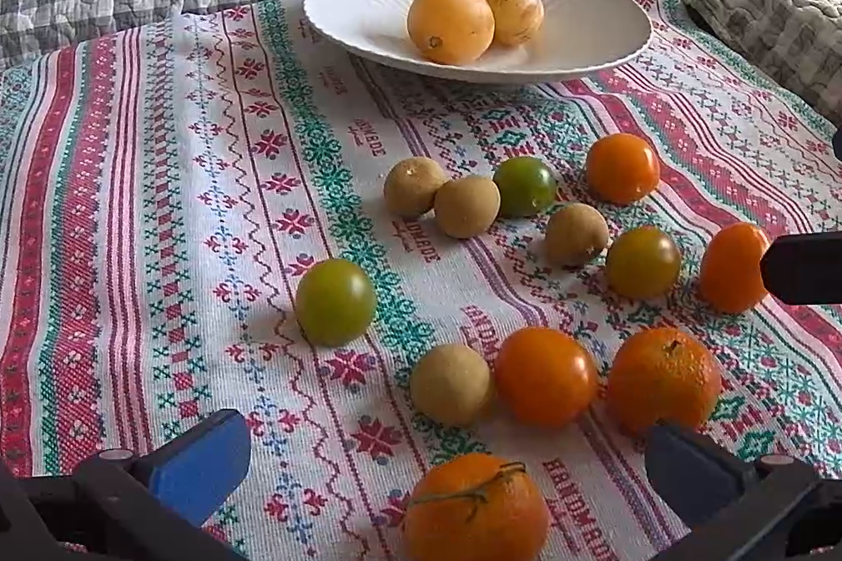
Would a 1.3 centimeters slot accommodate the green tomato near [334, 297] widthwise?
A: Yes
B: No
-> B
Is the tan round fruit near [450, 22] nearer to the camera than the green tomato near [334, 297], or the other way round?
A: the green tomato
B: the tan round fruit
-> A
